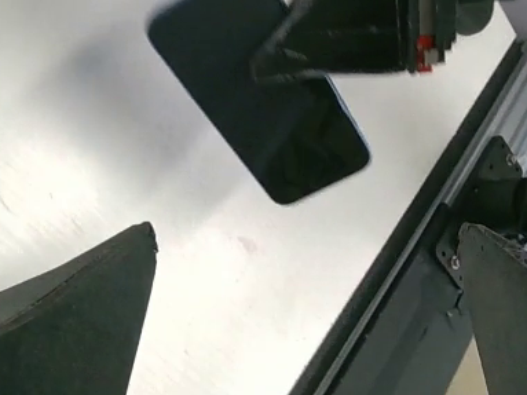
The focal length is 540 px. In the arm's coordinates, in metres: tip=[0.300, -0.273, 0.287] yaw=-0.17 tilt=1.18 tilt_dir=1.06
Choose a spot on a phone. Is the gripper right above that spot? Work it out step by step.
Phone: pixel (292, 131)
Where the gripper would land: (56, 256)
Gap right in the picture ≈ 0.088 m
Gap up in the picture ≈ 0.070 m
Picture right, in the arm's axes = (cos(yaw), sin(yaw)) = (cos(-0.17), sin(-0.17)) = (0.986, -0.169)
Picture up, in the arm's axes = (-sin(yaw), cos(yaw)) = (0.169, 0.986)
Move = gap right × picture right + gap up × picture up = 0.088 × (0.986, -0.169) + 0.070 × (0.169, 0.986) = (0.099, 0.054) m
New position = tip + move = (0.300, -0.273) + (0.099, 0.054) = (0.399, -0.219) m
Distance to move = √(0.099² + 0.054²) = 0.113 m
Lined up (within 0.02 m)? 0.113 ≥ 0.02, so no
